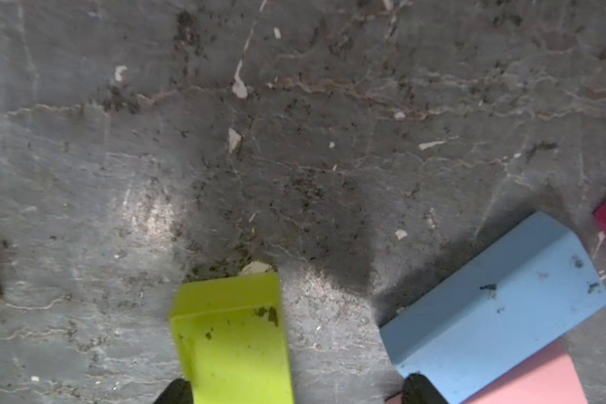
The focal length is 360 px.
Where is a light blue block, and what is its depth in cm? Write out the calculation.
Location: (530, 289)
Edge pixels: (402, 375), (584, 249)
Size in pixels = sqrt((584 - 402)**2 + (375 - 249)**2) = 221 px
True size ~ 5.9 cm
Distance from the camera = focal length * true size / size in pixels = 360 * 5.9 / 221 = 9.6 cm
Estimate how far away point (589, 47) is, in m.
0.093
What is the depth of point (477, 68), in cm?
9.2
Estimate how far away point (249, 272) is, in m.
0.108
